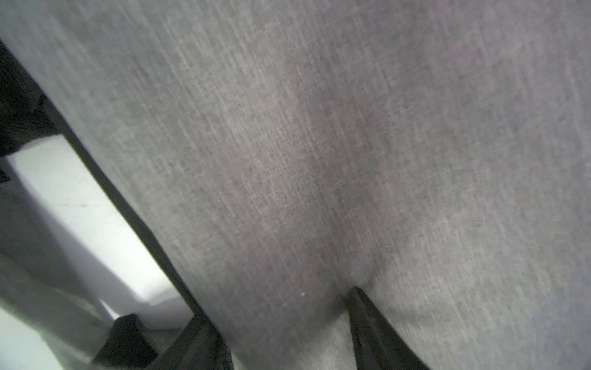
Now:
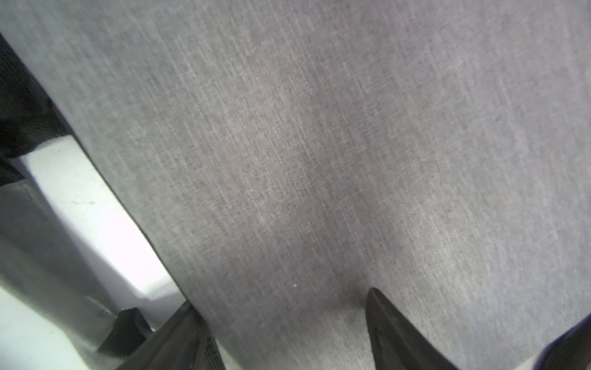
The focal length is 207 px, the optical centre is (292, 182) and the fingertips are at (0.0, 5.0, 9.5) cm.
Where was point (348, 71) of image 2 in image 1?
[370, 59]
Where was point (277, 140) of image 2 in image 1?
[282, 142]
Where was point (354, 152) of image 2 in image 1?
[371, 157]
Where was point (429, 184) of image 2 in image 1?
[460, 197]
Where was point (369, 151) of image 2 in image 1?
[388, 157]
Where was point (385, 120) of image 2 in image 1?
[413, 120]
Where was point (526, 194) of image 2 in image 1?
[585, 212]
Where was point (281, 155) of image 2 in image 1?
[286, 158]
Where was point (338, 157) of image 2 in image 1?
[351, 162]
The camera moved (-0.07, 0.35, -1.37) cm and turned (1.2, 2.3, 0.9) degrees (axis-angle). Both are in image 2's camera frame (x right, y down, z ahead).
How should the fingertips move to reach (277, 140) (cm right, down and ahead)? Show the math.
Same point in image 1: (282, 142)
Lens distortion: small
Corrected for the turn = (282, 142) rotated by (-1.2, -2.3, -0.9) degrees = (273, 147)
Parallax in y = 147 - 140 = 7 px, too small to triangulate
Depth: about 8.4 cm
Right of the camera = (x - centre x) * depth / focal length = (277 - 292) * 8.4 / 207 = -0.6 cm
Down from the camera = (y - centre y) * depth / focal length = (140 - 182) * 8.4 / 207 = -1.7 cm
Offset = (right, down, depth) - fingertips = (-0.6, -1.7, 8.4) - (0.0, 5.0, 9.5) = (-0.6, -6.7, -1.1) cm
Between the fingers? no
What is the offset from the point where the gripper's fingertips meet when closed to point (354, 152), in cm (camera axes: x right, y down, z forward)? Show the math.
Same point in image 1: (371, 157)
Lens distortion: small
Corrected for the turn = (371, 157) rotated by (-1.2, -2.3, -0.9) degrees = (361, 161)
Parallax in y = 161 - 152 = 9 px, too small to triangulate
Depth: about 9.2 cm
Right of the camera = (x - centre x) * depth / focal length = (354 - 292) * 9.2 / 207 = 2.8 cm
Down from the camera = (y - centre y) * depth / focal length = (152 - 182) * 9.2 / 207 = -1.3 cm
Offset = (right, down, depth) - fingertips = (2.8, -1.3, 9.2) - (0.0, 5.0, 9.5) = (2.8, -6.3, -0.3) cm
Between the fingers? no
